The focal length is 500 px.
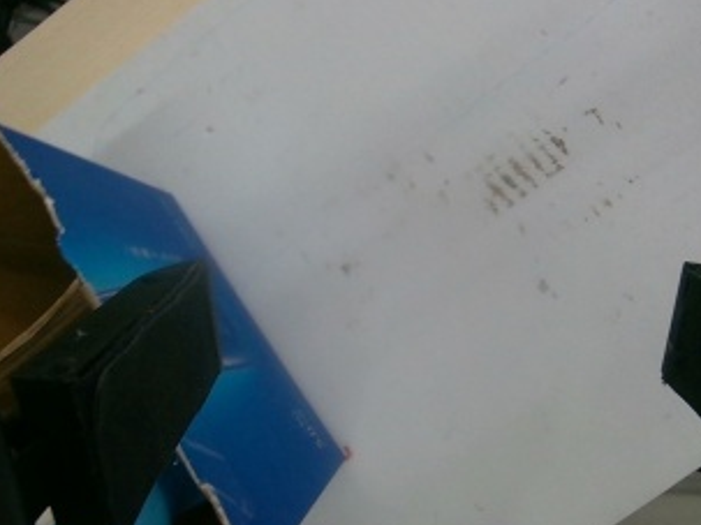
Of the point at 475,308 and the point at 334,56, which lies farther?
the point at 334,56

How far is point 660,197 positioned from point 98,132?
433 mm

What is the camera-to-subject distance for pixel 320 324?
0.377 metres

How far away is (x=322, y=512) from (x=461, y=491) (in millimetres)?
103

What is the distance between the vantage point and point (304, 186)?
1.265ft

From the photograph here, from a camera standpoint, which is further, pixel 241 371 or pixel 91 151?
pixel 91 151

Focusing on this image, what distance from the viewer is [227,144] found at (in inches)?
15.73

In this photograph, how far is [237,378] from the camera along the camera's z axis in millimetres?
305

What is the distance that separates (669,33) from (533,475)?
0.331 metres

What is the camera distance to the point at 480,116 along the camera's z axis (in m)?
0.363

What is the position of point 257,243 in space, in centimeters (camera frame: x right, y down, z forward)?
(-6.9, -1.4, 39.0)

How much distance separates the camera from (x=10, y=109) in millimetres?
459

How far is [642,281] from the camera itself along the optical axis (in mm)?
336

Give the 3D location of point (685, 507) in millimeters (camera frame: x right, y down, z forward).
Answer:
(234, 171, 329)

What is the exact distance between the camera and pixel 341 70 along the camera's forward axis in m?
0.386

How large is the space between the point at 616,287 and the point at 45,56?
19.88 inches

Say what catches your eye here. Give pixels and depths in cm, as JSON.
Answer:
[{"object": "carton", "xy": [257, 403], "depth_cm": 30.5}]

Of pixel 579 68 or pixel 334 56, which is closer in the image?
pixel 579 68
